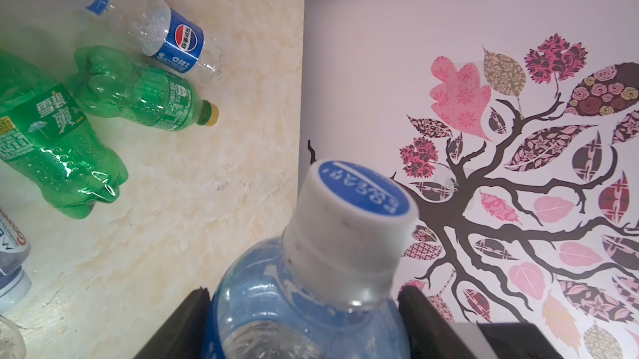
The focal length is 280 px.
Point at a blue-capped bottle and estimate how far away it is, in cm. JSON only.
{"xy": [338, 329], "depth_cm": 7.1}
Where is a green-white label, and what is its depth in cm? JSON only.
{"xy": [41, 120], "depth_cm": 20.3}
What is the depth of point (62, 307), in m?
0.27
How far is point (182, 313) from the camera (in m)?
0.08
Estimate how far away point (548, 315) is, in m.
0.52
